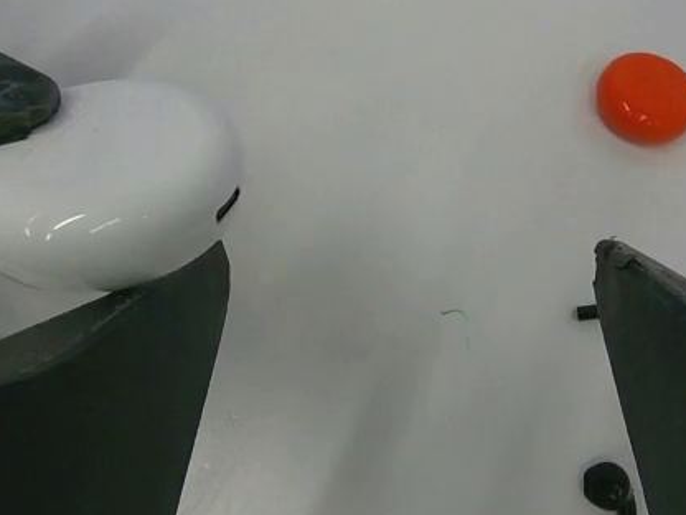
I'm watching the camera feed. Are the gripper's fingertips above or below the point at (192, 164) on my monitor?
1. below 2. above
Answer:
1
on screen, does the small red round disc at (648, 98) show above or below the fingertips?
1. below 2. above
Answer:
2
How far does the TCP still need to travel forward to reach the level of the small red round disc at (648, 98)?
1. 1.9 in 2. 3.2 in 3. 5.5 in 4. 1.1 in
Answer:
3
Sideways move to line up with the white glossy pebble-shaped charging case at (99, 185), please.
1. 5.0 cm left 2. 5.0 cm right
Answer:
1
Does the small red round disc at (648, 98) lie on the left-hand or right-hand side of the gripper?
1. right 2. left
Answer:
1
